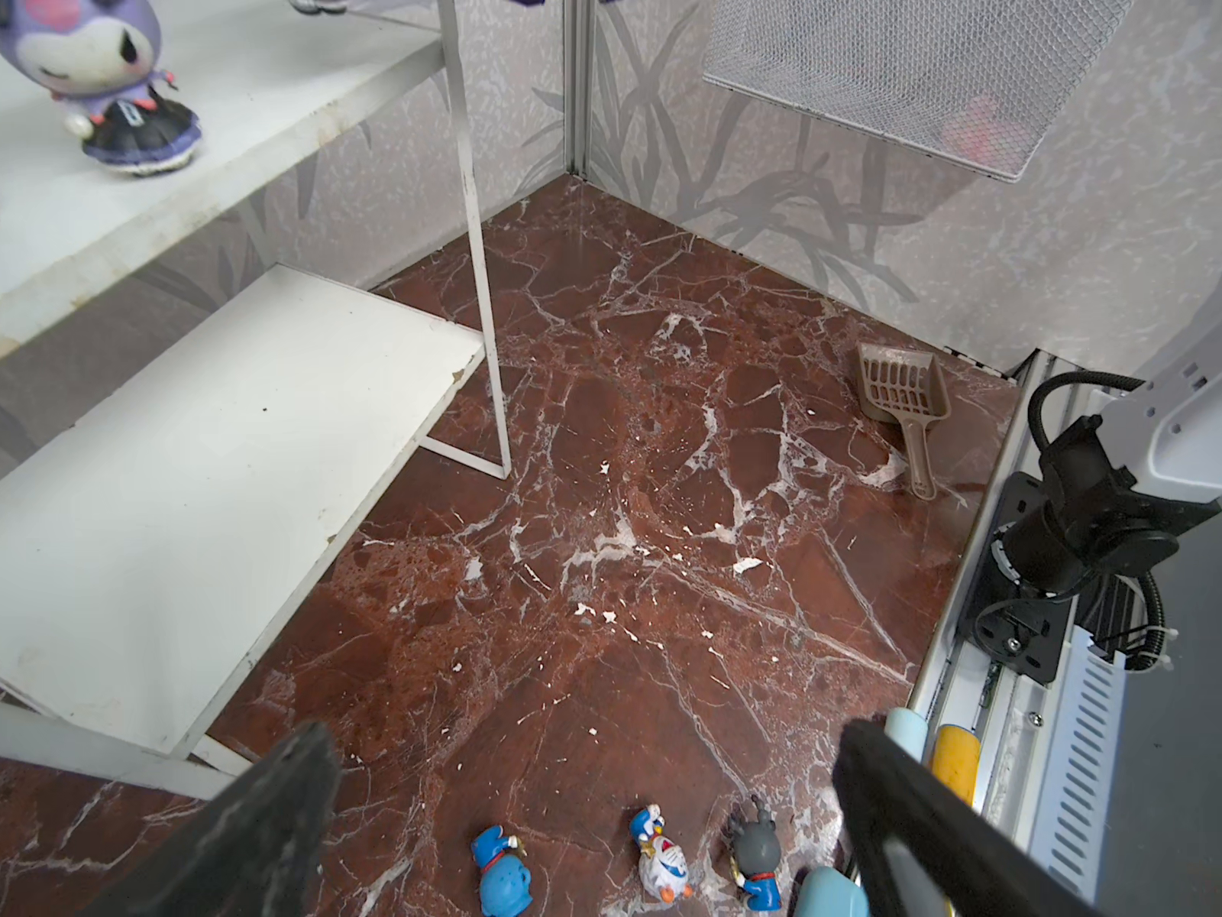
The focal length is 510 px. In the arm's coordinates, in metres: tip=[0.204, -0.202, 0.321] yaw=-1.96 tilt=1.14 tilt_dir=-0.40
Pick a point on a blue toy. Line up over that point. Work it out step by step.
Blue toy: pixel (504, 873)
Where the gripper would land: (570, 861)
Error right in the image: about -0.040 m
Error up in the image: about -0.007 m
Image right, in the arm's axes = (cos(yaw), sin(yaw)) = (cos(-1.96), sin(-1.96)) = (-0.379, -0.925)
Image up, in the arm's axes = (-sin(yaw), cos(yaw)) = (0.925, -0.379)
Move = error right * image right + error up * image up = -0.040 * (-0.379, -0.925) + (-0.007) * (0.925, -0.379) = (0.009, 0.040) m
New position = tip + move = (0.204, -0.202) + (0.009, 0.040) = (0.213, -0.162) m
Distance to move = sqrt(0.009^2 + 0.040^2) = 0.041 m
Lined up before moving (within 0.02 m)? 0.041 >= 0.02, so no
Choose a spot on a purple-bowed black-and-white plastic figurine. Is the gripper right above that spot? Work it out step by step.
Purple-bowed black-and-white plastic figurine: pixel (81, 46)
Where the gripper would land: (570, 861)
Error right in the image: about -0.129 m
Error up in the image: about 0.141 m
Image right, in the arm's axes = (cos(yaw), sin(yaw)) = (cos(-1.96), sin(-1.96)) = (-0.379, -0.925)
Image up, in the arm's axes = (-sin(yaw), cos(yaw)) = (0.925, -0.379)
Move = error right * image right + error up * image up = -0.129 * (-0.379, -0.925) + 0.141 * (0.925, -0.379) = (0.179, 0.066) m
New position = tip + move = (0.204, -0.202) + (0.179, 0.066) = (0.383, -0.136) m
Distance to move = sqrt(0.179^2 + 0.066^2) = 0.191 m
Lined up (within 0.02 m)? 0.191 >= 0.02, so no
